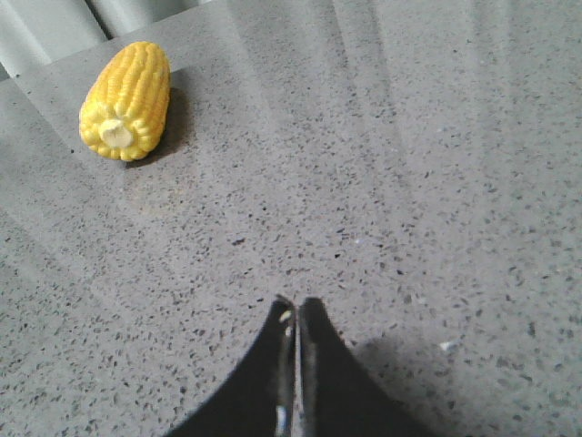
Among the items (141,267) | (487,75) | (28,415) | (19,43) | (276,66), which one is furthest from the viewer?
(19,43)

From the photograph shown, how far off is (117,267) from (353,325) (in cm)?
12.9

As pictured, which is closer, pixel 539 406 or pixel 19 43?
pixel 539 406

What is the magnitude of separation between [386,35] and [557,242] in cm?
22.8

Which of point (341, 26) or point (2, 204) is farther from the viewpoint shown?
point (341, 26)

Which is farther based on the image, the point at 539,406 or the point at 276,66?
the point at 276,66

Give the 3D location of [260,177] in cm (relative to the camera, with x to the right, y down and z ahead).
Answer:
(-1.9, -1.8, 24.4)

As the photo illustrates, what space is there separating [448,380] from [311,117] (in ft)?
0.599

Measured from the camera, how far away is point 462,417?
0.123 meters

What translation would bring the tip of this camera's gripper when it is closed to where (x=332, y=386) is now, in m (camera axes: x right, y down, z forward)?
(0.006, -0.003, -0.043)

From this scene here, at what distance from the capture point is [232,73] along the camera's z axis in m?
0.376

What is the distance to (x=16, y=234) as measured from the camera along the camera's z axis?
28.2 cm

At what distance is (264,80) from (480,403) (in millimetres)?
278

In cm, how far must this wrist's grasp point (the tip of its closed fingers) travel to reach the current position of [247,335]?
5.4

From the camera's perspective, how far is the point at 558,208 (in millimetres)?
166

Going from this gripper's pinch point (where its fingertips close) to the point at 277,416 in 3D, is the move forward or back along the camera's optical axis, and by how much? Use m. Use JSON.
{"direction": "back", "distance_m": 0.051}

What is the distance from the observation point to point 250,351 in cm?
8.6

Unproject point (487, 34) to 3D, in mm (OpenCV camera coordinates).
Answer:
(123, -111, 285)

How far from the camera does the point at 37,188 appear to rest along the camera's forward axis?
32.5cm

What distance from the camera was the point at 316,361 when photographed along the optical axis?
0.268 feet

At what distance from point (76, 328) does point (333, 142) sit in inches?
6.14

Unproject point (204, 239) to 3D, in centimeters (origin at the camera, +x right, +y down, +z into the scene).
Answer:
(-4.4, 1.5, 21.8)

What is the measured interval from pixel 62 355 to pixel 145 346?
0.132 ft

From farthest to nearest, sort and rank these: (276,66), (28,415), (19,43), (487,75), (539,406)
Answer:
(19,43), (276,66), (487,75), (28,415), (539,406)

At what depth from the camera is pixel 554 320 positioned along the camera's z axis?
5.33 inches

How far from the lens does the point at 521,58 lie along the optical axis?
25.0 cm

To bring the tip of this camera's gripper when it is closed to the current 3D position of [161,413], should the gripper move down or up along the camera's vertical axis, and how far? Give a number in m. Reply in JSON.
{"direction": "down", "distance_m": 0.038}
